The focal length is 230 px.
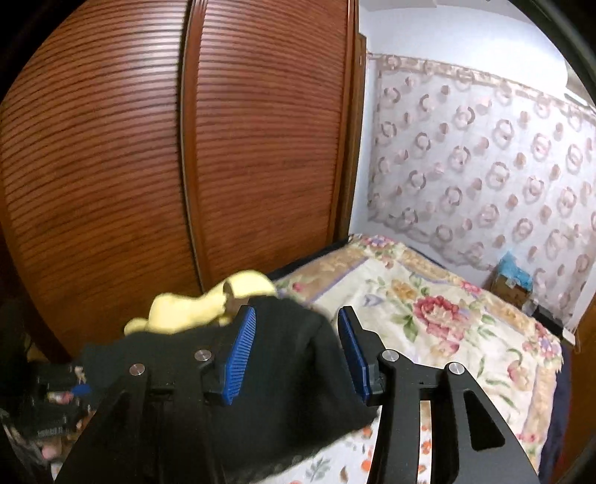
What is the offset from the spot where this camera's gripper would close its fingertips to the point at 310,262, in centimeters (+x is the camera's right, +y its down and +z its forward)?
(5.1, -0.1, 86.4)

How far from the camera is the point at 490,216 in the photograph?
1114mm

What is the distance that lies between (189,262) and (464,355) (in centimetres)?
98.8

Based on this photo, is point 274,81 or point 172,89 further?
point 274,81

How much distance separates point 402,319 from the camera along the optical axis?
76.1 cm

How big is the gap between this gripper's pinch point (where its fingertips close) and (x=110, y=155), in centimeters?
60.5

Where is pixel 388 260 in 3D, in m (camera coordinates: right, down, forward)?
(0.436, 0.031, 1.070)

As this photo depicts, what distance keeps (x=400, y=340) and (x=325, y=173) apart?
2.381ft

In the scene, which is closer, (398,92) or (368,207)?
(398,92)

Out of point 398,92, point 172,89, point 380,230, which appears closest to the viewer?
point 172,89

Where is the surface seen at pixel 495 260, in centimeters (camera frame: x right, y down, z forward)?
(130.8, 3.8, 113.7)

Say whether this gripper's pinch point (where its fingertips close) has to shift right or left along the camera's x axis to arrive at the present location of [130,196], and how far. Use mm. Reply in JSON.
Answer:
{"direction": "left", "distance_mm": 435}

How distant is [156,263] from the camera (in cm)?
61.5

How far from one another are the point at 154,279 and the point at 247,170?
453 millimetres

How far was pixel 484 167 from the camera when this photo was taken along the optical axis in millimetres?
1045

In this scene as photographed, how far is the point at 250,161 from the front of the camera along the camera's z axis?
2.282ft

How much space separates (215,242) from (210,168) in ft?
0.80

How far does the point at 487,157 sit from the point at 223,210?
1.52 m

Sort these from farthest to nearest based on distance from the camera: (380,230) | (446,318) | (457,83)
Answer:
(380,230)
(457,83)
(446,318)

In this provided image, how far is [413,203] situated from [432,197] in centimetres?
15.4

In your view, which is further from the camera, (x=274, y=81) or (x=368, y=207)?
(x=368, y=207)

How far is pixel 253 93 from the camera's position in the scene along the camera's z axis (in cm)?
57.8

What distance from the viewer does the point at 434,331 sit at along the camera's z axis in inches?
27.97

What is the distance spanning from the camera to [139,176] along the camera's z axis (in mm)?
481

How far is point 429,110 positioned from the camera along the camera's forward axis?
1.16 meters

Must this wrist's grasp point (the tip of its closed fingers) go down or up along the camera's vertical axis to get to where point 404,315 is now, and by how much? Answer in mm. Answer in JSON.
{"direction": "down", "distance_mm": 187}

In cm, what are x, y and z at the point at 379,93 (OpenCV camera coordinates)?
(60.0, -117.6, 134.7)
